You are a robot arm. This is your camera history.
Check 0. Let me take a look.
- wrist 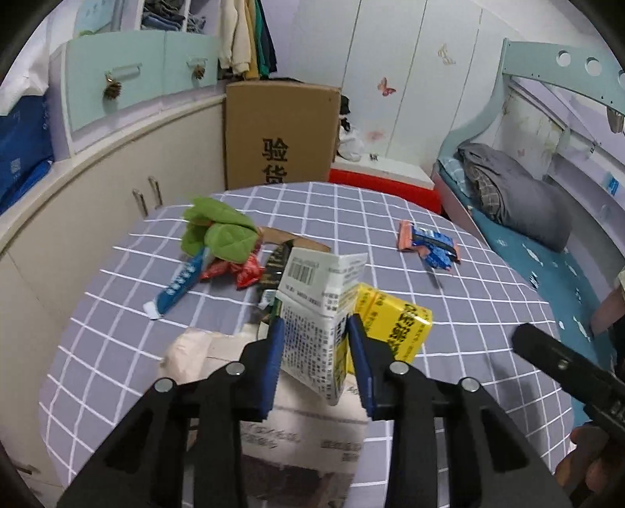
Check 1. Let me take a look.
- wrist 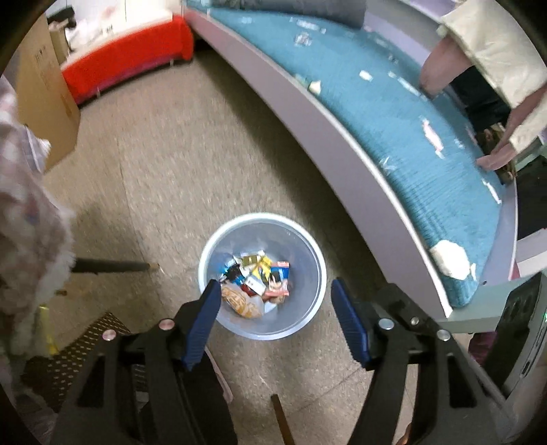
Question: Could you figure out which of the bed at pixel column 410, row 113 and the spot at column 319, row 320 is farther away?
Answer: the spot at column 319, row 320

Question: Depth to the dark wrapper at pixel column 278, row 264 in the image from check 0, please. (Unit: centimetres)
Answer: 18.2 centimetres

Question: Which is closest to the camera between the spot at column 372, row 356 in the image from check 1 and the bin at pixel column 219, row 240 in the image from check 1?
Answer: the spot at column 372, row 356 in the image from check 1

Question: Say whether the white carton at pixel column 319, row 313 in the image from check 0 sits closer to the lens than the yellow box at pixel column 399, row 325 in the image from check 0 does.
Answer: yes

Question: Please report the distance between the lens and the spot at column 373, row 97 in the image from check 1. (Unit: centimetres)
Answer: 39.8 centimetres

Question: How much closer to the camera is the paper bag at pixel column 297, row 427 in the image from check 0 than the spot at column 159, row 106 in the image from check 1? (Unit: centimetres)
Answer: 66.9 centimetres

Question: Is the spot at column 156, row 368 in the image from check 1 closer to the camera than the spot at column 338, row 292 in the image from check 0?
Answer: yes

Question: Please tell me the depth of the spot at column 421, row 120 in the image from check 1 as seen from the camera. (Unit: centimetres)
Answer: 42.9 centimetres

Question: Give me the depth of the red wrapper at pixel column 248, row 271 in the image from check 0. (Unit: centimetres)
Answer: 20.0 centimetres

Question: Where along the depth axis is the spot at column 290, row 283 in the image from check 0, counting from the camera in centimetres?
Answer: 11.8 centimetres

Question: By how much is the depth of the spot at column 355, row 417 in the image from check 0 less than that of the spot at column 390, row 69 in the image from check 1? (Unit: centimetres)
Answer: 43.2 centimetres

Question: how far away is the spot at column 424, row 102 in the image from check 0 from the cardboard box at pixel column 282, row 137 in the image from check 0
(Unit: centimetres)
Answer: 107.1 centimetres

